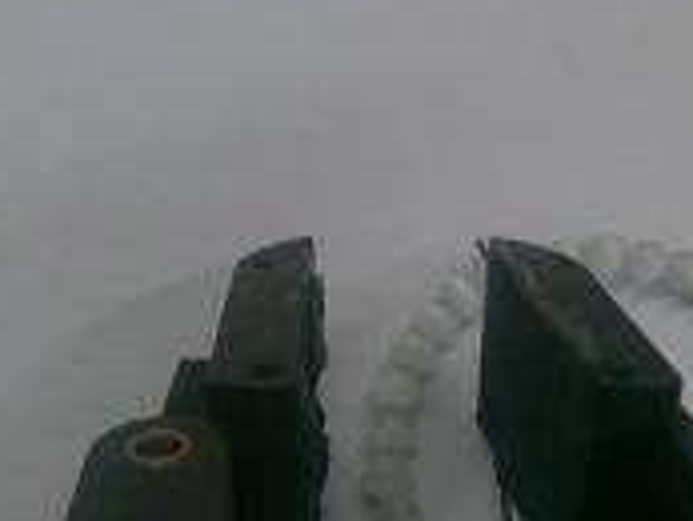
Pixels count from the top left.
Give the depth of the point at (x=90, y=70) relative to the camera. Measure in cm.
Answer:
13.9cm
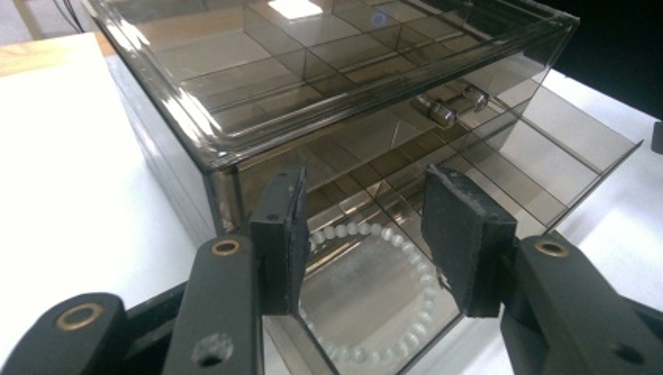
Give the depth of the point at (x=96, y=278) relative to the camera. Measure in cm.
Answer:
17.1cm
